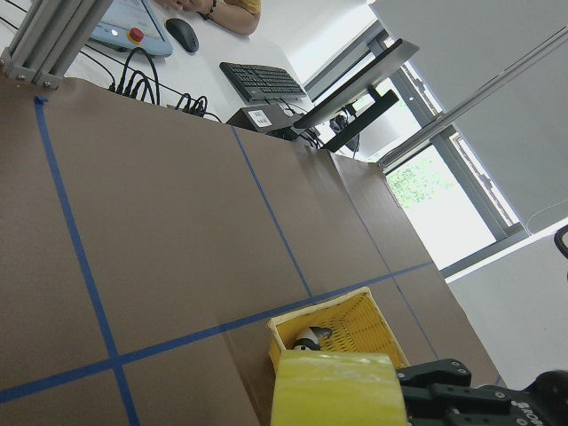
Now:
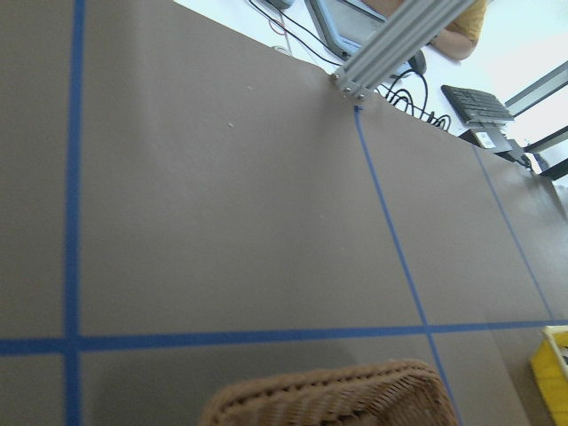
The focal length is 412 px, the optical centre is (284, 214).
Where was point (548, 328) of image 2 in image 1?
[272, 321]
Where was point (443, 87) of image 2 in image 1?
[221, 65]
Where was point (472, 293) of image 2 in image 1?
[202, 296]
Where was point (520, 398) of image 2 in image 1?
[253, 400]
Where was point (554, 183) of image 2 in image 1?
[333, 154]
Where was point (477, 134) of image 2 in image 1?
[250, 113]
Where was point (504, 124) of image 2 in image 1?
[296, 99]
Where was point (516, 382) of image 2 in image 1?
[250, 383]
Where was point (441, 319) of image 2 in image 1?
[145, 342]
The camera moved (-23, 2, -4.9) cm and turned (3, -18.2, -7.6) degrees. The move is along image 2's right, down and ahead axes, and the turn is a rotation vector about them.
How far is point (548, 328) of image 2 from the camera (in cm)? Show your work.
Same point in image 1: (272, 321)
Lens distortion: small
Corrected for the turn = (272, 321) rotated by (-3, 18.2, 7.6) degrees = (390, 355)
Shift in x = 390 - 548 = -158 px
Pixels from centre = 390 - 284 = 106 px
Depth = (focal length * move right - pixels from centre * move ahead) / shift = (412 * (-23) - 106 * (-4.9)) / (-158) = (-9476 - (-519.4)) / (-158) = -8956.6 / (-158) = 56.7 cm
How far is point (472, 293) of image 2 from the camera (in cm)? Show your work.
Same point in image 1: (202, 296)
Lens distortion: small
Corrected for the turn = (202, 296) rotated by (-3, 18.2, 7.6) degrees = (322, 314)
Shift in x = 322 - 472 = -150 px
Pixels from centre = 322 - 284 = 38 px
Depth = (focal length * move right - pixels from centre * move ahead) / shift = (412 * (-23) - 38 * (-4.9)) / (-150) = (-9476 - (-186.2)) / (-150) = -9289.8 / (-150) = 61.9 cm
